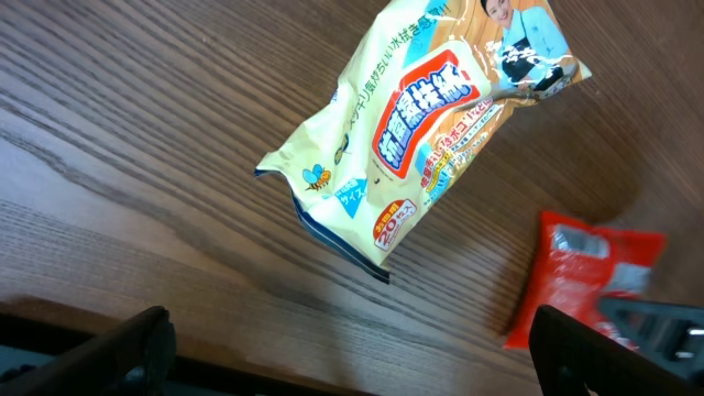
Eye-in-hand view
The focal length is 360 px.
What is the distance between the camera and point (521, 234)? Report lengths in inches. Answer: 12.9 inches, roughly.
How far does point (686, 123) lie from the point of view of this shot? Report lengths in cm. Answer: 32.3 centimetres or so.
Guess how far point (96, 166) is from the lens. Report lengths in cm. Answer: Around 21.8 centimetres.
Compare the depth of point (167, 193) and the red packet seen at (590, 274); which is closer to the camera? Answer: The closer one is point (167, 193).
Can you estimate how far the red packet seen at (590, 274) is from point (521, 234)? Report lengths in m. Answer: It's about 0.083 metres.
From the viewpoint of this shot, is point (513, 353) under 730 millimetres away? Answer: yes
